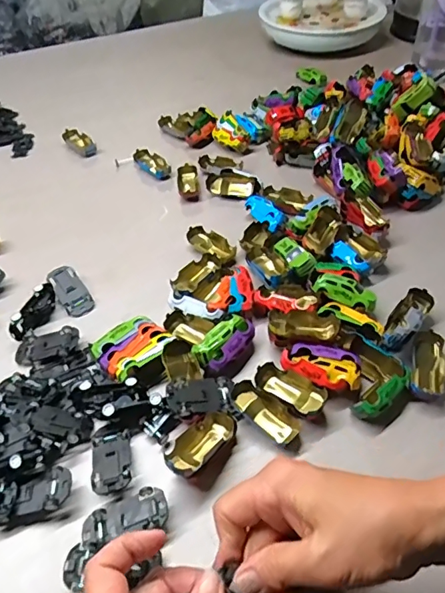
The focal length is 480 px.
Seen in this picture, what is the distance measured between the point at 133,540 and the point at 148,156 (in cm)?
54.0

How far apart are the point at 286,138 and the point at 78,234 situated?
306 mm

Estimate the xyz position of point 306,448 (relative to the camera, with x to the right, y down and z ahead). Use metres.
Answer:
(0.070, 0.127, 0.408)

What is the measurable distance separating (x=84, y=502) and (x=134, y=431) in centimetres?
6.6

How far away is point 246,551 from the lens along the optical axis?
29.4 centimetres

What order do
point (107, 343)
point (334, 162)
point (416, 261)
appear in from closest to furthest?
point (107, 343), point (416, 261), point (334, 162)

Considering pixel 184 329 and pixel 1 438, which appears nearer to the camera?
pixel 1 438

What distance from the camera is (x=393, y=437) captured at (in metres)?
0.41

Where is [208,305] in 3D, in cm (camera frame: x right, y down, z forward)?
(-1.4, 0.8, 48.2)

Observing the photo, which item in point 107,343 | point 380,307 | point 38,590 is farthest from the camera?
point 380,307

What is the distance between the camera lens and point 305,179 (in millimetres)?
658

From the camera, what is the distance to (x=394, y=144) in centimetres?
63.3

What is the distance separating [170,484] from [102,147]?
54.4 centimetres

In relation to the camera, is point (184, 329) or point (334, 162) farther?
point (334, 162)

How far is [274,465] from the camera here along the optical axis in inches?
11.38

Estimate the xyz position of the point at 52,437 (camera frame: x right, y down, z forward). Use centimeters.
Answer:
(-13.8, 11.4, 40.5)

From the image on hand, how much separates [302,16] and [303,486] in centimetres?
95.1

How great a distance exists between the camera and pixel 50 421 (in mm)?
413

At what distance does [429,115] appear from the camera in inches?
24.95

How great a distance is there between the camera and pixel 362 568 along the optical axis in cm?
24.6

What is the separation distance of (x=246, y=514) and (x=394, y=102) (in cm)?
60.8

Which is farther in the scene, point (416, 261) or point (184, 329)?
point (416, 261)

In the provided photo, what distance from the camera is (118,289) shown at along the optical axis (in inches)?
21.37
